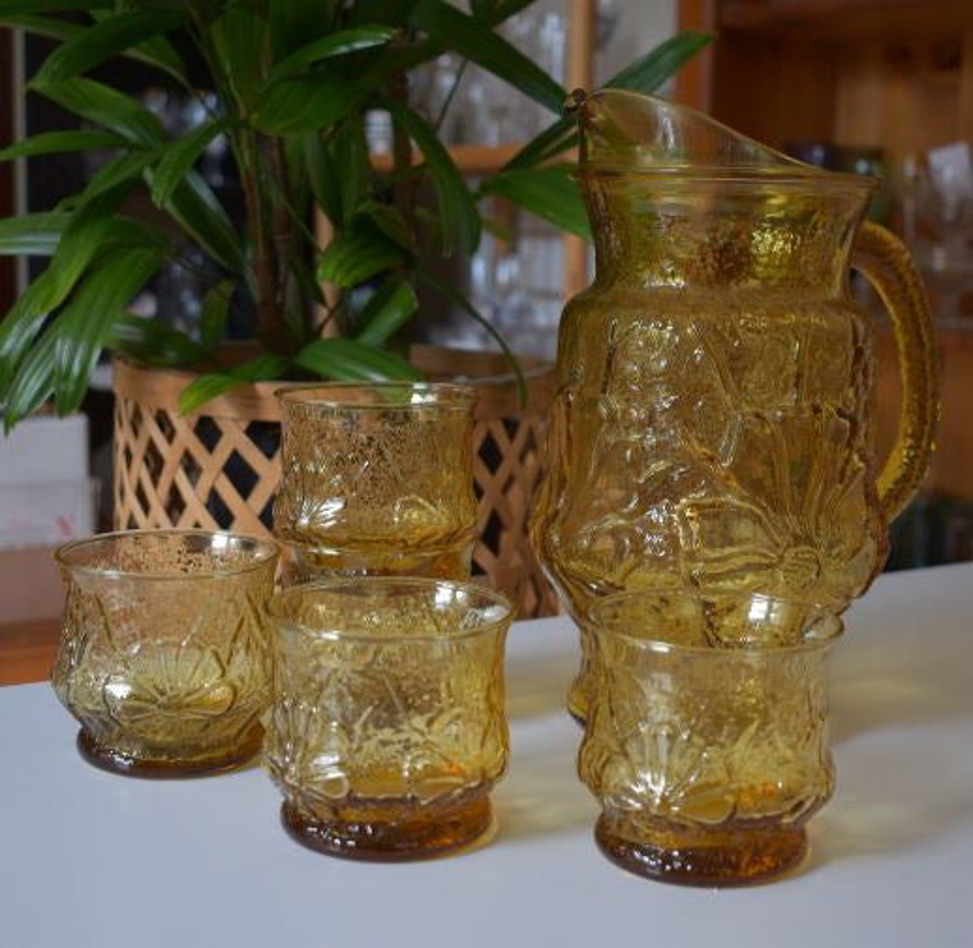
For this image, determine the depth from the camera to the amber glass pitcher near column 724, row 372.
About 0.819 metres.
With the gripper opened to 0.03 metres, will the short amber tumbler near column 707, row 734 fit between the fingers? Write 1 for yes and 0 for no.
0
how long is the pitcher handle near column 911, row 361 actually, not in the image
About 0.107 metres.
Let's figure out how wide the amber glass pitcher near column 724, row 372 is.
About 0.161 metres.
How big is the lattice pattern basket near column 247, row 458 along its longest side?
About 0.207 metres.
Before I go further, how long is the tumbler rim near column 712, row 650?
About 0.081 metres.
